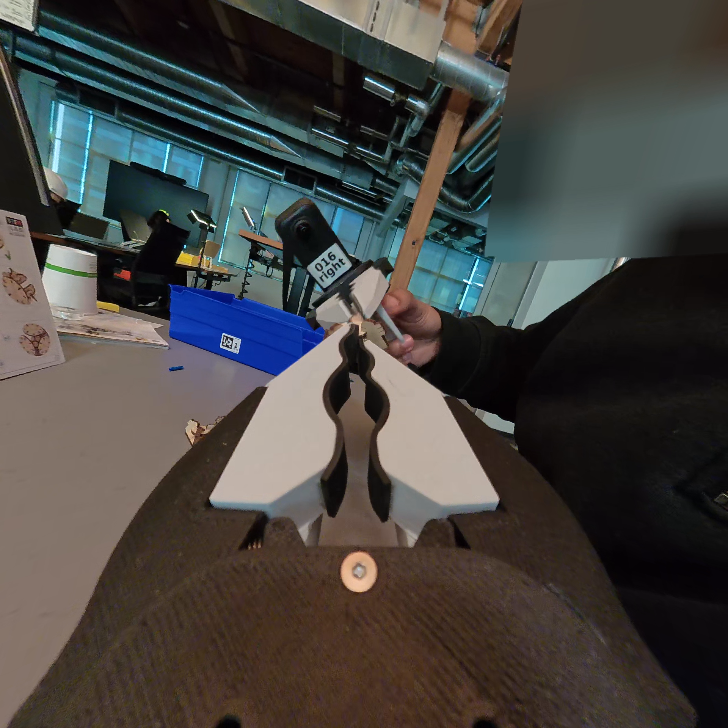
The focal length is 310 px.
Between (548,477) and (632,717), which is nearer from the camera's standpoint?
(632,717)

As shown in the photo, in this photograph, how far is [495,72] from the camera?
2.260 m

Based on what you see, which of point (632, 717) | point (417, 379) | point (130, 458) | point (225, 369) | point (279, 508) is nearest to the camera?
point (632, 717)

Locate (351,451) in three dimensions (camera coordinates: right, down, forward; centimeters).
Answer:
(-1.6, 11.2, 38.8)

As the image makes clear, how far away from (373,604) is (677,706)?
0.137ft

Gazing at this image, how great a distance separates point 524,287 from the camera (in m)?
3.271

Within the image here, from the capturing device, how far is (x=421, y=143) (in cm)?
378.5

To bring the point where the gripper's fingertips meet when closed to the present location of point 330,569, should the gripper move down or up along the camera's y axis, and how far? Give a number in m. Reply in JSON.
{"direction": "down", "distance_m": 0.048}

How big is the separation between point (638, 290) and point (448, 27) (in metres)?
3.619

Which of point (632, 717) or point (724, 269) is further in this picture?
point (724, 269)

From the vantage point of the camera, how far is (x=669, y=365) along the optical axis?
20.4 centimetres

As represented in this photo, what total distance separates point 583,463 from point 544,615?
22.6 centimetres

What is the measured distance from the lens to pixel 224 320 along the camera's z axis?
0.576 m

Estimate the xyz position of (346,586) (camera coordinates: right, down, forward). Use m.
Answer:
(-0.003, 0.036, 0.049)

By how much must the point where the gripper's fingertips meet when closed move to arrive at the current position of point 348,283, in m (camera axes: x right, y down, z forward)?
(-0.015, -0.060, 0.129)

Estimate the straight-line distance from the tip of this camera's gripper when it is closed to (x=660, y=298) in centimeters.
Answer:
24.0

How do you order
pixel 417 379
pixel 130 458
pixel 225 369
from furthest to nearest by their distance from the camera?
pixel 225 369 > pixel 130 458 > pixel 417 379

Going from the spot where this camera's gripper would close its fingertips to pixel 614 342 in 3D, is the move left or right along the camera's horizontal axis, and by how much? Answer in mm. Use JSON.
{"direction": "right", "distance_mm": 203}

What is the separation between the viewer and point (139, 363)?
17.54 inches

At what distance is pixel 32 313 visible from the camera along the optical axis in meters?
0.341

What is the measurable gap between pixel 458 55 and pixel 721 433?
10.107ft

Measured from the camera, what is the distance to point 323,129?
4.114m

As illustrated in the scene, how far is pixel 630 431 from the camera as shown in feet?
0.666

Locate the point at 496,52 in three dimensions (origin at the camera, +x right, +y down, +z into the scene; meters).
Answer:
(0.957, -2.257, 2.213)

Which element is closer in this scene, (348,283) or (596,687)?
(596,687)

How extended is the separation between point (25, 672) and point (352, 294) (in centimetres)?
22.6

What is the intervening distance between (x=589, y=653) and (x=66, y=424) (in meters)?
0.375
